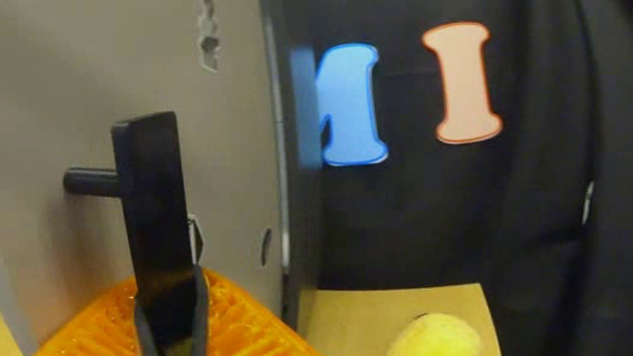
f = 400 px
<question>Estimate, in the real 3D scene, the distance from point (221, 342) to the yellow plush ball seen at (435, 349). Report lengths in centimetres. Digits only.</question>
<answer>20.7</answer>
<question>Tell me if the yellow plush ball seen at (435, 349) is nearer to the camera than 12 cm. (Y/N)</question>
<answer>N.</answer>
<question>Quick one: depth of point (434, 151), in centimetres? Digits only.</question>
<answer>34.8</answer>
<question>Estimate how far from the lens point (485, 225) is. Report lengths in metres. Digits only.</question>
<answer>0.360</answer>
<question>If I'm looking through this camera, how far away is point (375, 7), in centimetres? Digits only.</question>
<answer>31.9</answer>
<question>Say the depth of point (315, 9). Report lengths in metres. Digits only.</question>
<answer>0.320</answer>
